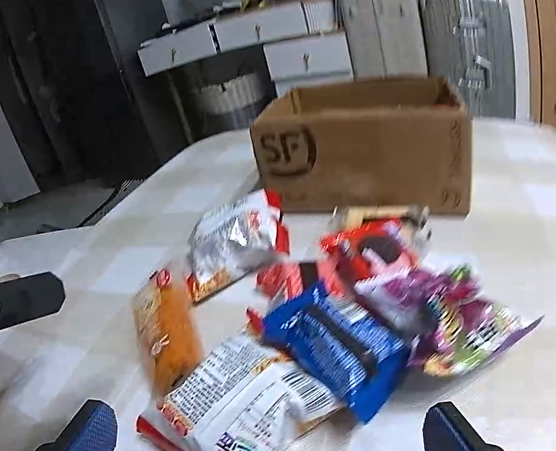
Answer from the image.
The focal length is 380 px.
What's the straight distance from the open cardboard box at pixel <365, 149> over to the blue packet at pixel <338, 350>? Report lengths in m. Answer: 0.201 m
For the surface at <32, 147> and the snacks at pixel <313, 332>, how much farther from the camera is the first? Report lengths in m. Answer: 2.171 m
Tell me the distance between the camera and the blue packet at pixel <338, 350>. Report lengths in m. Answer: 0.176 m
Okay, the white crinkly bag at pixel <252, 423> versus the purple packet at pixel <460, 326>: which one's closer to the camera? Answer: the white crinkly bag
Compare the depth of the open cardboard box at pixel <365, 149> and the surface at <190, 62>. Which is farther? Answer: the surface at <190, 62>
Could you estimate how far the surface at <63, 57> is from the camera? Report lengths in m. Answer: 1.812 m
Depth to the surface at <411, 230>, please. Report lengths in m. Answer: 0.301 m
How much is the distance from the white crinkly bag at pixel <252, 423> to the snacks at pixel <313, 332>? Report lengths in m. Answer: 0.058 m
